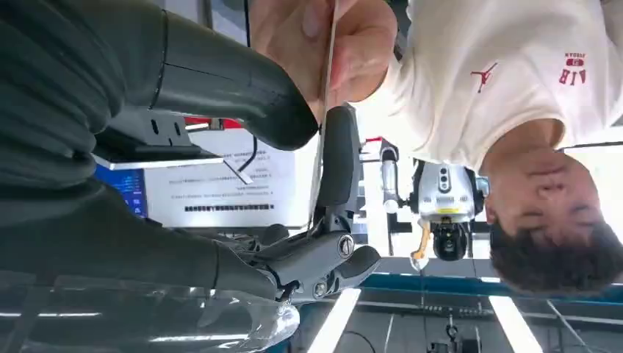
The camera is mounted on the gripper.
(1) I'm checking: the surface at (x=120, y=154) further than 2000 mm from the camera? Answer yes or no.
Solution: no
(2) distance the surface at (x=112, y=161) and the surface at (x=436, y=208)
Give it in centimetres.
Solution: 154.1
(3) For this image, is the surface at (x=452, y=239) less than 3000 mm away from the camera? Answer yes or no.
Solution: yes
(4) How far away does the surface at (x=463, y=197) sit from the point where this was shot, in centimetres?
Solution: 170.9
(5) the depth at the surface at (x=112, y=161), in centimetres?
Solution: 84.9
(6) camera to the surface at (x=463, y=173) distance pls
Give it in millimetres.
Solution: 1707
